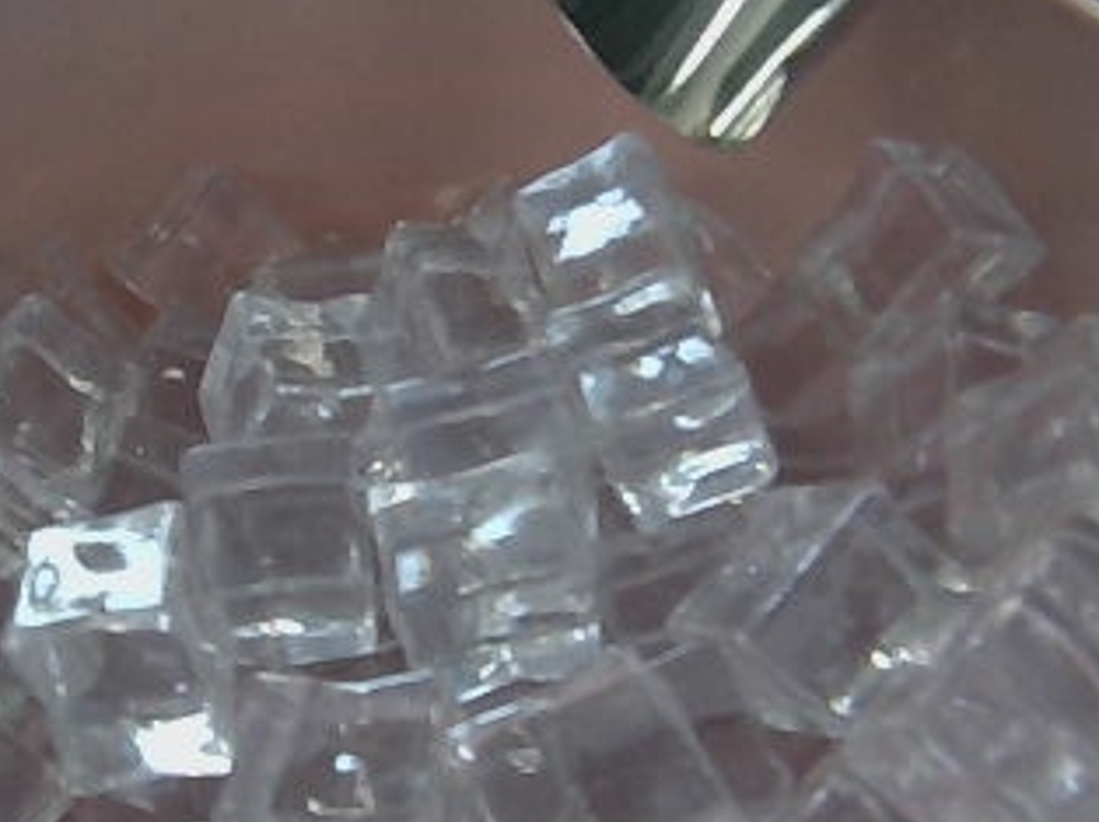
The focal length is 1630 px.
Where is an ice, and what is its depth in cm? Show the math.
Location: (124, 655)
Edges: (20, 673), (222, 633)
Apparent span = sqrt((222 - 20)^2 + (673 - 633)^2) = 206 px
Actual span ≈ 2.4 cm
Depth = focal length * actual span / apparent span = 1630 * 2.4 / 206 = 19.0 cm
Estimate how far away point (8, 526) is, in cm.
19.9
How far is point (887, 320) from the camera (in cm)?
23.5
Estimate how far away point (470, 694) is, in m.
0.186
